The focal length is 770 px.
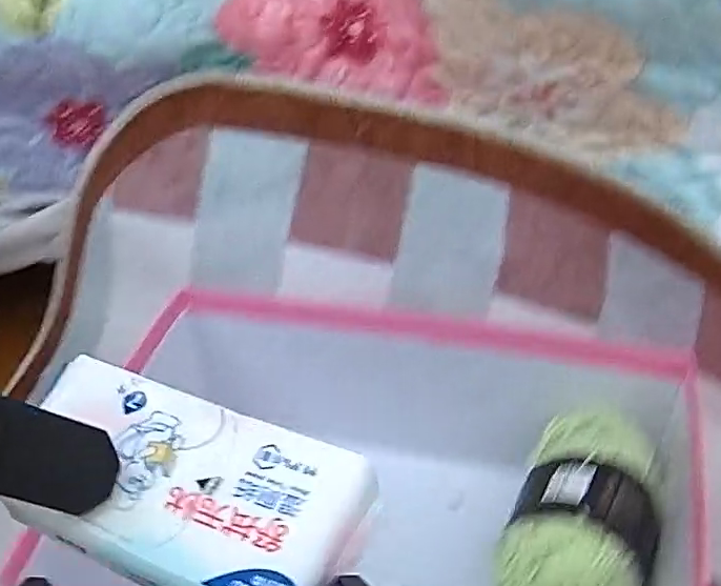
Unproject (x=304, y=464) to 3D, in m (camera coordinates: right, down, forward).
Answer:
(-0.010, 0.031, 0.140)

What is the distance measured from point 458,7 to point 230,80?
171 millimetres

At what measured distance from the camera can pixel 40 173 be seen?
1.724 feet

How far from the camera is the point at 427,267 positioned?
0.497 meters

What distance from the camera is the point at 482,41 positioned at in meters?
0.408

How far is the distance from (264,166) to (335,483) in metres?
0.392

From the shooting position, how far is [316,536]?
0.434 ft

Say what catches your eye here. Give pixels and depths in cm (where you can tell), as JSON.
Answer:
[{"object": "black band", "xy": [623, 506]}, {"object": "striped pink-and-grey fabric basket", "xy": [407, 198], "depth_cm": 49.5}]

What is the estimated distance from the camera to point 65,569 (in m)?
0.332

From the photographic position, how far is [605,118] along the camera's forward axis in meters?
0.407

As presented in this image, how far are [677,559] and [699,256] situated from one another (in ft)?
0.500

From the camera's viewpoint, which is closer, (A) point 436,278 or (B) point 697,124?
(B) point 697,124

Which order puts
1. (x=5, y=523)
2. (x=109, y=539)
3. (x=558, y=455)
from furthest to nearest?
(x=5, y=523) > (x=558, y=455) > (x=109, y=539)

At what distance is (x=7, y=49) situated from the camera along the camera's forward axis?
0.443 meters

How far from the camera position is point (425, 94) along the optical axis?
48.7cm

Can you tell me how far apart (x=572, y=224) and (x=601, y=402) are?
0.106 metres

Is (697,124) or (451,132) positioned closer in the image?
(697,124)

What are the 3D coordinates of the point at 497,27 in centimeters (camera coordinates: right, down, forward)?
(7.5, -13.8, 38.9)
